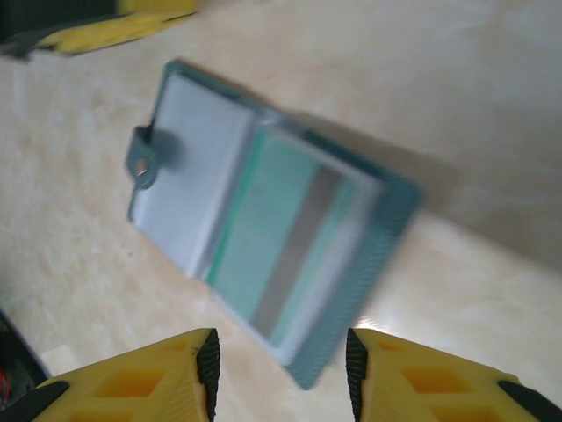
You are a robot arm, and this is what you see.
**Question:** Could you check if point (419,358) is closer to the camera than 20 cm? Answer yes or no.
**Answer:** yes

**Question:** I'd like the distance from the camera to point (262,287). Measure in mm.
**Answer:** The camera sees point (262,287) at a depth of 165 mm.

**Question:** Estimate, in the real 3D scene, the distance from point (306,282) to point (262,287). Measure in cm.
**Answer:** A straight line from point (306,282) to point (262,287) would be 2.4 cm long.

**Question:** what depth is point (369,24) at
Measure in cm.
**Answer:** From where the picture was taken, point (369,24) is about 13.9 cm away.

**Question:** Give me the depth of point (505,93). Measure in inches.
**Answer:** The distance between the lens and point (505,93) is 4.6 in.

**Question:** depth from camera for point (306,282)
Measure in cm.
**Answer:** Point (306,282) lies at roughly 15.2 cm from the camera.

